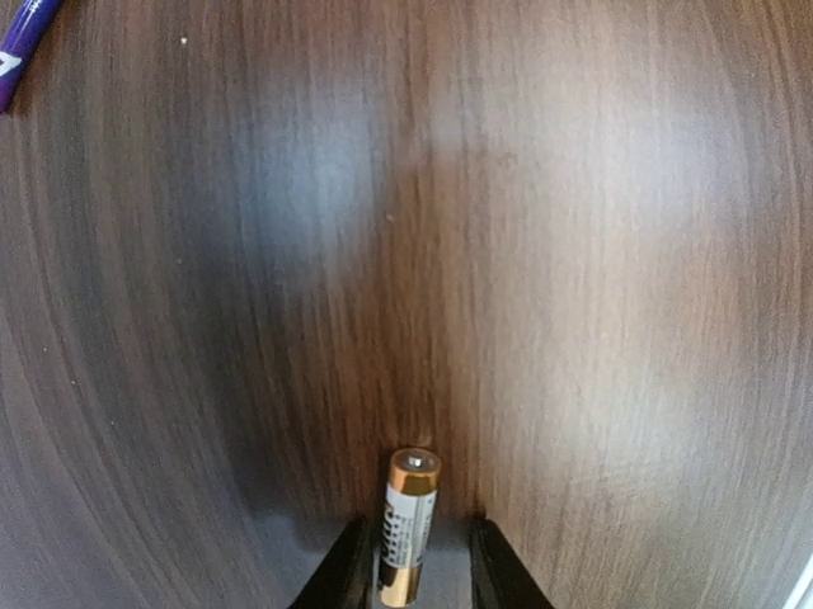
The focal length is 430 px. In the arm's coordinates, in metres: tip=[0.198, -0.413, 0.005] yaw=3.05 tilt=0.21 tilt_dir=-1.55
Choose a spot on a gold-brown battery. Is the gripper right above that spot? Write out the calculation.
Gold-brown battery: at (409, 525)
Spot straight below the gripper: (422, 537)
Offset right in the image ~ -0.003 m
Offset up in the image ~ 0.011 m
Image right, in the arm's axes = (cos(yaw), sin(yaw)) = (cos(3.05), sin(3.05)) = (-0.996, 0.091)
Image up, in the arm's axes = (-sin(yaw), cos(yaw)) = (-0.091, -0.996)
Move = offset right * image right + offset up * image up = -0.003 * (-0.996, 0.091) + 0.011 * (-0.091, -0.996) = (0.002, -0.011) m
New position = tip + move = (0.198, -0.413) + (0.002, -0.011) = (0.200, -0.424) m
Distance to move = sqrt(0.002**2 + (-0.011)**2) = 0.011 m
Lined up (within 0.02 m)? 0.011 < 0.02, so yes
